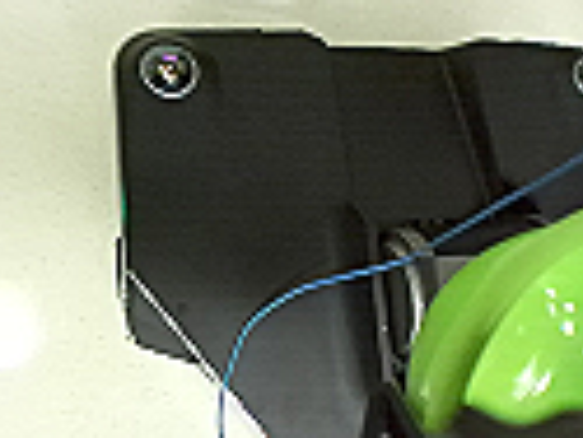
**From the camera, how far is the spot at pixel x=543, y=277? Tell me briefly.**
The depth of the spot at pixel x=543, y=277 is 12.4 cm.

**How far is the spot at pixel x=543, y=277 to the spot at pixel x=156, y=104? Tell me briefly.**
Straight-line distance, the spot at pixel x=543, y=277 to the spot at pixel x=156, y=104: 39.2 cm.

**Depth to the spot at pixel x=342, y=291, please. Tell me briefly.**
The camera sees the spot at pixel x=342, y=291 at a depth of 39.9 cm.

